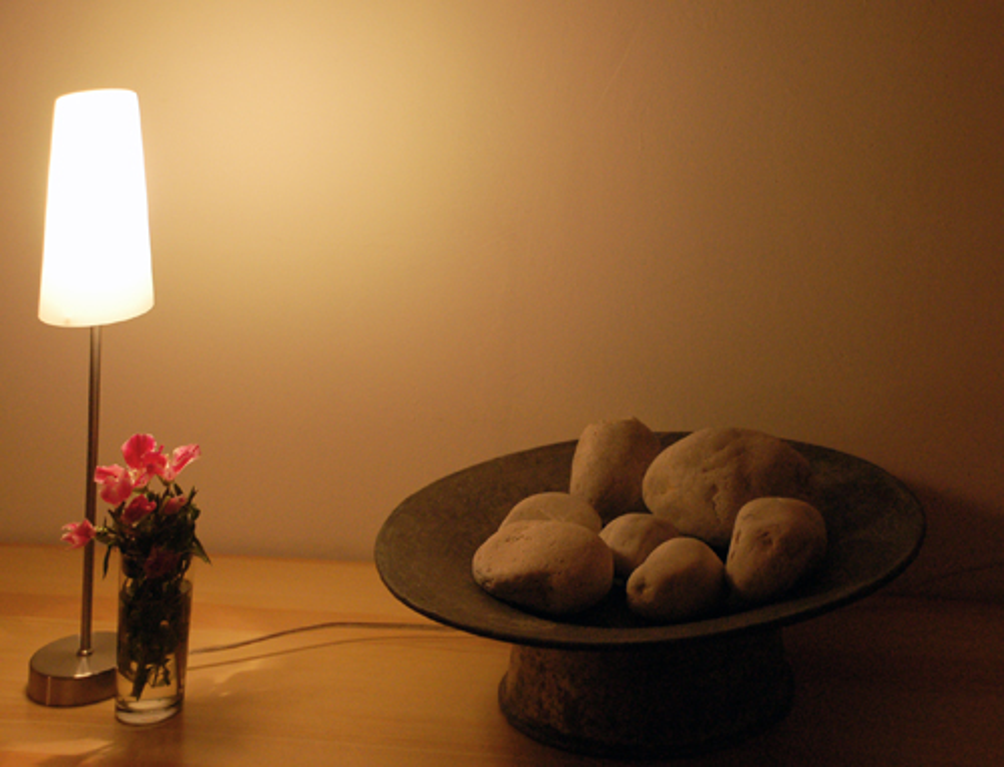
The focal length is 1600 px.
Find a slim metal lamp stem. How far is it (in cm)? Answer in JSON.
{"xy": [91, 478], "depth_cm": 130.2}
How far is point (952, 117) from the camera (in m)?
1.352
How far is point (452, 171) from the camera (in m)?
1.447
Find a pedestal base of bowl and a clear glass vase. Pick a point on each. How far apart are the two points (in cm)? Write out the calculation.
Pedestal base of bowl: at (649, 695), depth: about 114.3 cm
Clear glass vase: at (151, 645), depth: about 122.7 cm
Gap across the image: about 37.5 cm
Depth gap = 122.7 - 114.3 = 8.4 cm
Distance = sqrt(gap across the image^2 + depth gap^2) = sqrt(37.5^2 + 8.4^2) = 38.4 cm
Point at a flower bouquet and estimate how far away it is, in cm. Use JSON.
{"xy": [149, 573], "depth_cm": 122.4}
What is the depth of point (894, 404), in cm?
140.8
